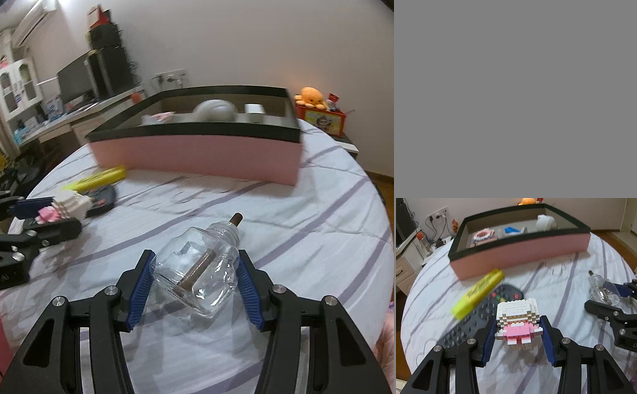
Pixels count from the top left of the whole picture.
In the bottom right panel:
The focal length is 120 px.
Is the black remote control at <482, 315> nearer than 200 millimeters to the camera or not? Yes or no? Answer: Yes.
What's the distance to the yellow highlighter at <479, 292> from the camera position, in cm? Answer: 16.7 centimeters.
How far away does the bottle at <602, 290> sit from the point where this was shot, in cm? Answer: 13.9 centimeters.
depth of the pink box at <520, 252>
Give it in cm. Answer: 19.2 centimeters.
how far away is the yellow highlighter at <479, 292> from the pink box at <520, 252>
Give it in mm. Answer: 96 millimeters.
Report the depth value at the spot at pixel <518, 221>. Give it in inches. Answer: 13.1 inches.
